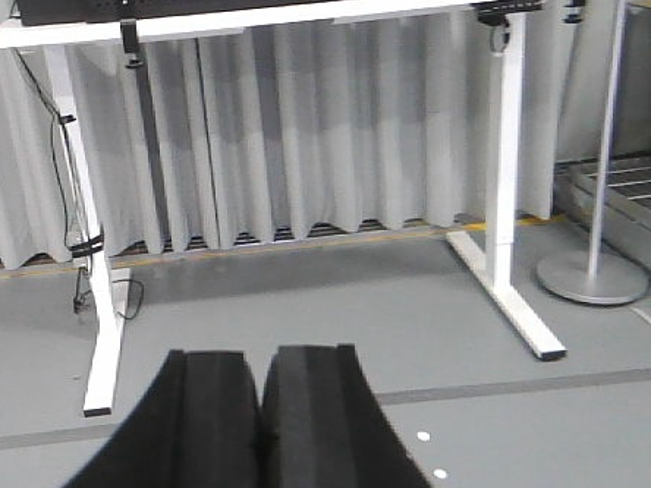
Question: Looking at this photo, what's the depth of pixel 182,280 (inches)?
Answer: 85.4 in

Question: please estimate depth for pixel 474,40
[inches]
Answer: 85.9 in

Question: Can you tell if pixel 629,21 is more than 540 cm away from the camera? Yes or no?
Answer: No

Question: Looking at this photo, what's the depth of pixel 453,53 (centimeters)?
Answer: 215.4 cm

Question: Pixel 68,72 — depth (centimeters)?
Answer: 155.7 cm

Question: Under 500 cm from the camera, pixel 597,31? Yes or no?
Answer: Yes

